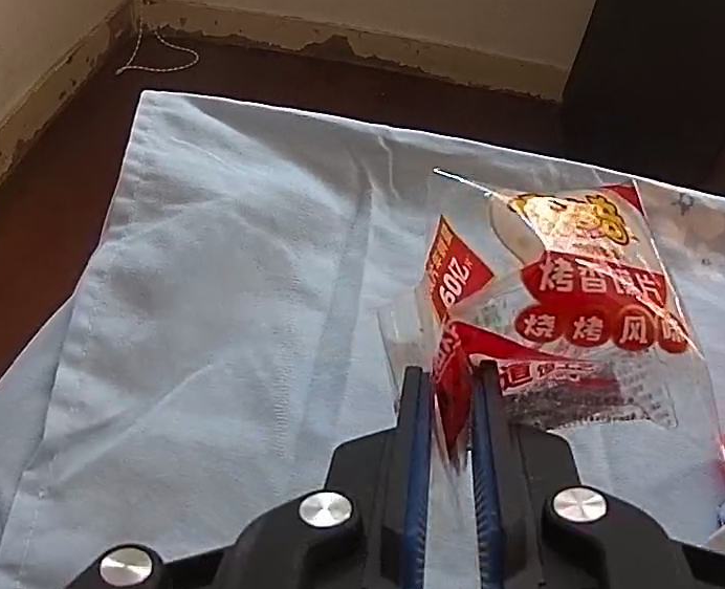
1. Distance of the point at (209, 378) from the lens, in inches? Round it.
Estimated at 8in.
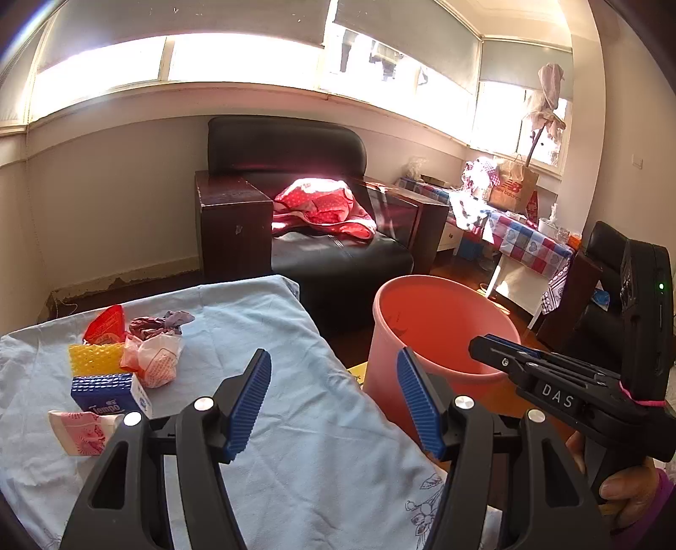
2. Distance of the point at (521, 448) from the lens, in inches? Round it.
Estimated at 2in.
